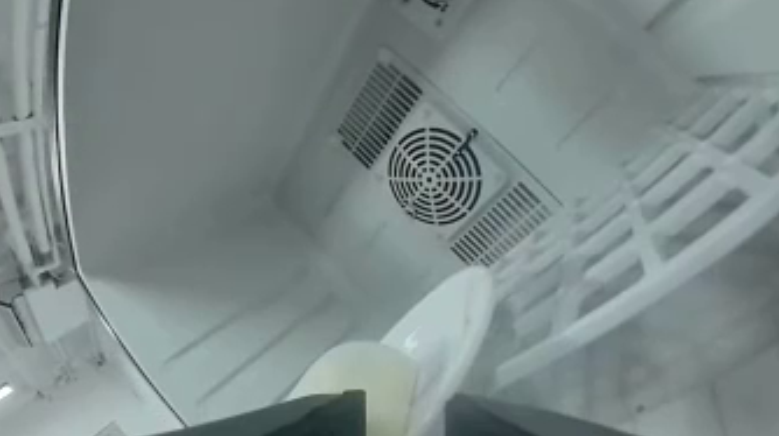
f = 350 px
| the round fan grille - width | 3.0 inches |
